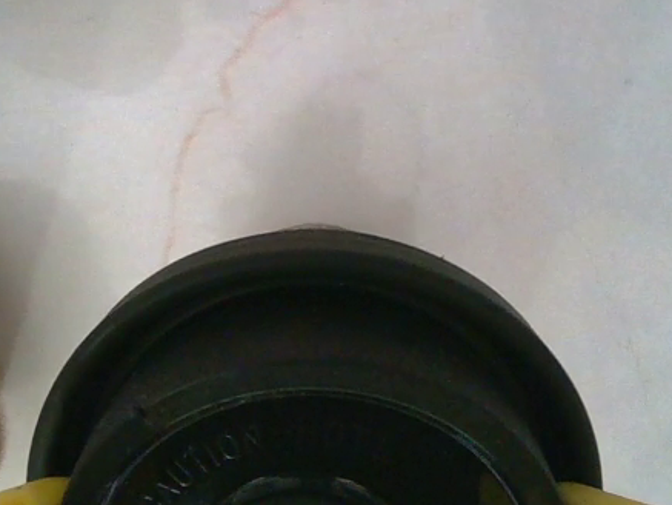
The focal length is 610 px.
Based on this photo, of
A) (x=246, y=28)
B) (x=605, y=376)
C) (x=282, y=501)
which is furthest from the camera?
(x=605, y=376)

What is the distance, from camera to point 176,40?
0.198 meters

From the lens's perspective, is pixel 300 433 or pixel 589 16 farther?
pixel 589 16

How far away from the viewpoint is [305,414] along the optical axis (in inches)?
2.73

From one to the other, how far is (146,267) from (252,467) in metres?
0.153

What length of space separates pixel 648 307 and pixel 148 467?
201mm

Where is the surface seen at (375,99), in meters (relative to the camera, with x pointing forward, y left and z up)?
(0.203, -0.013, 0.050)

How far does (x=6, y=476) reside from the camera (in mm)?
225

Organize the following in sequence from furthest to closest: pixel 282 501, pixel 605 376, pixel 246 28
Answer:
pixel 605 376 > pixel 246 28 > pixel 282 501

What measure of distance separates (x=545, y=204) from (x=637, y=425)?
0.094 m

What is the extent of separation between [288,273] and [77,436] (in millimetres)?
41

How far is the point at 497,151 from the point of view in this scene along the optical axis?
20.8 centimetres

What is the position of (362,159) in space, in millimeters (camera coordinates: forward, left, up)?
(207, -9, 31)

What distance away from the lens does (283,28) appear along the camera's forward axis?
198 mm

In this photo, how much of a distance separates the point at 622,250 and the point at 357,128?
0.102 metres

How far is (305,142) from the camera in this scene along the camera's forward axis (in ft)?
0.674

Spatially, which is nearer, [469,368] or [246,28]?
[469,368]

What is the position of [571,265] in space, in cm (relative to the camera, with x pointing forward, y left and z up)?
(21.6, -8.2, -0.5)

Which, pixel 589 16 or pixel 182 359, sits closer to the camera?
pixel 182 359

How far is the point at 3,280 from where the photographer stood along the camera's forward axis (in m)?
0.211

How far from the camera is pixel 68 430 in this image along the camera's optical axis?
0.282ft

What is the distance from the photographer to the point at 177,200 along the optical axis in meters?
0.207

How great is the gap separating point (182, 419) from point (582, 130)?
18.2cm
